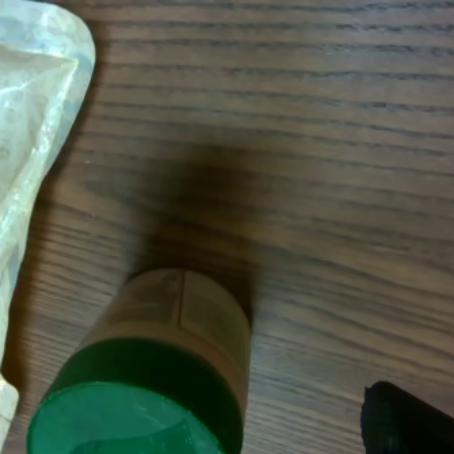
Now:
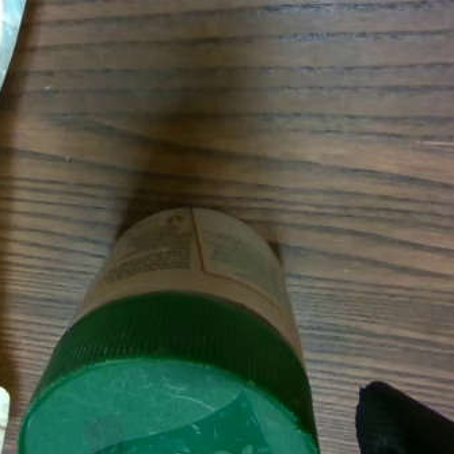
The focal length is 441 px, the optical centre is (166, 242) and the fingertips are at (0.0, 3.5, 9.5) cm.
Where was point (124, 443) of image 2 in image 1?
[100, 442]
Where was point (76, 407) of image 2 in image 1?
[71, 411]
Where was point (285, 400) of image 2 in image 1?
[212, 428]
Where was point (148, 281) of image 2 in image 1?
[137, 328]
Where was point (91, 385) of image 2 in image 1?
[83, 397]
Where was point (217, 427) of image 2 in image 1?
[165, 440]
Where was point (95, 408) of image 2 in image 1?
[84, 414]
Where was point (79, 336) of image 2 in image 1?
[81, 361]
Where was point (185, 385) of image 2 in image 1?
[146, 406]
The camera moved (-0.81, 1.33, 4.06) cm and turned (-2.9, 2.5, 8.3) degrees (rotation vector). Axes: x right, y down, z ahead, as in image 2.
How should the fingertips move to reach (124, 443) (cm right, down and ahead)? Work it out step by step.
In image 1: (100, 442)
Lens distortion: small
Corrected for the turn = (100, 442) rotated by (2.9, -2.5, -8.3) degrees = (110, 425)
Shift in y = 425 - 443 = -18 px
Pixels from centre = 425 - 242 = 183 px
Depth = (focal length × move down - pixels from centre × move ahead) / shift = (441 × 1.33 - 183 × 4.06) / (-18) = (586.53 - 742.98) / (-18) = -156.45 / (-18) = 8.7 cm
Right of the camera = (x - centre x) × depth / focal length = (124 - 166) × 8.7 / 441 = -0.8 cm
Down from the camera = (y - centre y) × depth / focal length = (443 - 242) × 8.7 / 441 = 4.0 cm
Offset = (right, down, depth) - fingertips = (-0.8, 4.0, 8.7) - (0.0, 3.5, 9.5) = (-0.8, 0.5, -0.8) cm
Between the fingers? yes
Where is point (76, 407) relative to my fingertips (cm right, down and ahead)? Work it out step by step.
In image 1: (71, 411)
Lens distortion: small
Corrected for the turn = (71, 411) rotated by (2.9, -2.5, -8.3) degrees = (76, 400)
Shift in y = 400 - 407 = -7 px, too small to triangulate
Depth ≈ 8.7 cm
Right of the camera = (x - centre x) × depth / focal length = (76 - 166) × 8.7 / 441 = -1.8 cm
Down from the camera = (y - centre y) × depth / focal length = (407 - 242) × 8.7 / 441 = 3.3 cm
Offset = (right, down, depth) - fingertips = (-1.8, 3.3, 8.7) - (0.0, 3.5, 9.5) = (-1.8, -0.2, -0.8) cm
Between the fingers? yes
